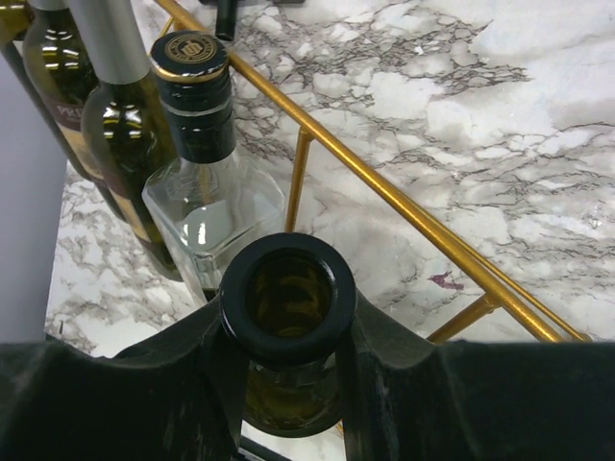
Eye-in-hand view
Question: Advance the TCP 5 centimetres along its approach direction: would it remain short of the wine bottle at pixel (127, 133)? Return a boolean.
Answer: True

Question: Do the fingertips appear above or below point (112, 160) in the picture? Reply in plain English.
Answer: In the picture, the fingertips are below point (112, 160).

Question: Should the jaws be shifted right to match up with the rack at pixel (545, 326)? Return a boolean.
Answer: True

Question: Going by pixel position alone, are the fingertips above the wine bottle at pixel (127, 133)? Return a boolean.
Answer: False.

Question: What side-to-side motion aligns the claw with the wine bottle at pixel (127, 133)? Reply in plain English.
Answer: The left/right displacement of the wine bottle at pixel (127, 133) relative to the tool tip is 10.4 centimetres to the left.

